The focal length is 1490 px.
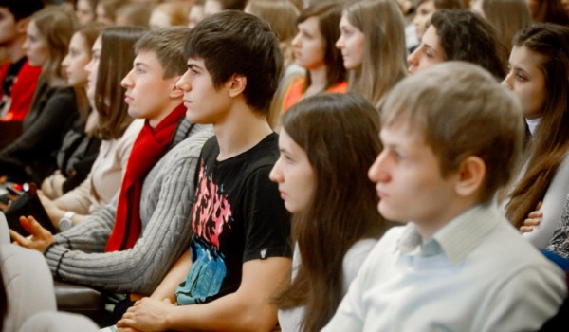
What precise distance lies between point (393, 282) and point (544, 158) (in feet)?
5.32

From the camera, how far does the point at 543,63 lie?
4167mm

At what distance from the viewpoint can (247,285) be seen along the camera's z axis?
3505 millimetres

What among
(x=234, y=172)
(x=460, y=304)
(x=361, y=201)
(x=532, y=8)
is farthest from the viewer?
(x=532, y=8)

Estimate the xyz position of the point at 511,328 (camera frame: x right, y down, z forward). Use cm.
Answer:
(35, 25, 230)

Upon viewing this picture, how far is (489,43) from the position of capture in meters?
5.07

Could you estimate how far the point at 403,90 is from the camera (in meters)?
2.46

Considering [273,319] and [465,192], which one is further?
[273,319]

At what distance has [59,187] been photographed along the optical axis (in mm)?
6492

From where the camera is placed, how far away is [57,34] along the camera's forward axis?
26.5ft

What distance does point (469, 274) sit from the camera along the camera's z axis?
2.36 m

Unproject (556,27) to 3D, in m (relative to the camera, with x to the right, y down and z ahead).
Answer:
(0.76, -0.39, 4.19)

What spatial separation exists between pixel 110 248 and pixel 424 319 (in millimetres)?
2403

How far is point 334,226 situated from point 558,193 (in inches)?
46.0

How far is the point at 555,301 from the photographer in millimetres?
2321

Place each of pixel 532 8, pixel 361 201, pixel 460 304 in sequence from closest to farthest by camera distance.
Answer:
1. pixel 460 304
2. pixel 361 201
3. pixel 532 8

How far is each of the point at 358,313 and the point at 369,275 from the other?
0.24 ft

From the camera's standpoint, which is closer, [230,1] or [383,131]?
[383,131]

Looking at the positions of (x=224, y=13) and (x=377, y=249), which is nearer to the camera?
(x=377, y=249)

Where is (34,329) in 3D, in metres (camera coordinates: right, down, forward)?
(-0.41, 0.27, 2.43)

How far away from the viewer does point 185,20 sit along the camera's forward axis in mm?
9258

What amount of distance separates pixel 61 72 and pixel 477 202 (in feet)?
18.3

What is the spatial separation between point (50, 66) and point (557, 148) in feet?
14.4
